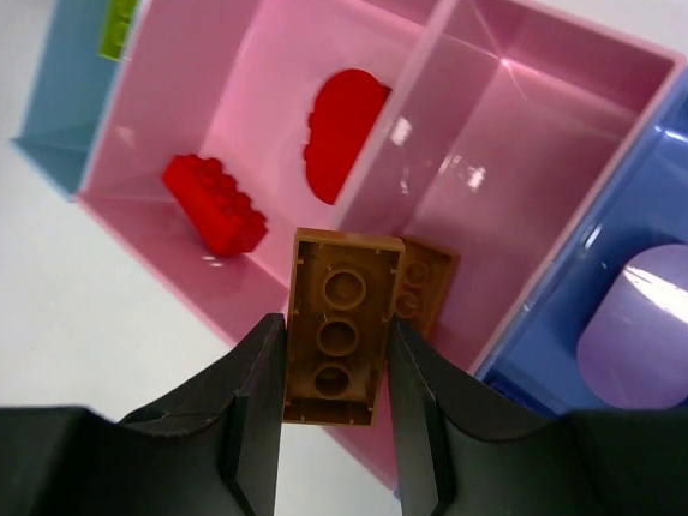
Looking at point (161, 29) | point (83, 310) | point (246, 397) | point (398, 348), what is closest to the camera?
point (246, 397)

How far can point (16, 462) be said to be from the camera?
0.102 feet

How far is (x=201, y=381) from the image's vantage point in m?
0.091

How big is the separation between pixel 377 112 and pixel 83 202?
0.545ft

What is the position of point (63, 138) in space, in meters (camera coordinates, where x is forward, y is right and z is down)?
(0.309, -0.185, -0.079)

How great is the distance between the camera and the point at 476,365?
0.159 m

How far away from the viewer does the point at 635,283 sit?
16.5 centimetres

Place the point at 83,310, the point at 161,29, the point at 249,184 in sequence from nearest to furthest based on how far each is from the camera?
1. the point at 161,29
2. the point at 249,184
3. the point at 83,310

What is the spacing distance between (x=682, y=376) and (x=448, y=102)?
0.133m

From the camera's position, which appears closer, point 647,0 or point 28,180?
point 647,0

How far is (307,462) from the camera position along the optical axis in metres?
0.276

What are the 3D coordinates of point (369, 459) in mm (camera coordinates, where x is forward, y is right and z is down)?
(175, 9, 75)

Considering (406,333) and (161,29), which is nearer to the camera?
(406,333)

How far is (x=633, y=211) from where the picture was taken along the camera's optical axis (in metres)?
0.191

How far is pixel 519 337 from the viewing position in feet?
0.661

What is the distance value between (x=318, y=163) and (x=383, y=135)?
0.060m

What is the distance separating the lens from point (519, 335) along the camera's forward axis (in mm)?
196

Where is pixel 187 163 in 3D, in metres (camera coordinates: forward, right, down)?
(0.274, -0.091, -0.055)

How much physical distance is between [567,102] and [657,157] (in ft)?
0.139

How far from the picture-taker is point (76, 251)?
1.244 ft

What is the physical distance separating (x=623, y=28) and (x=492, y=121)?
62 millimetres

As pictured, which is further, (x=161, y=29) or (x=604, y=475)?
(x=161, y=29)

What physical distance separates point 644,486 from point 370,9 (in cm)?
25.9
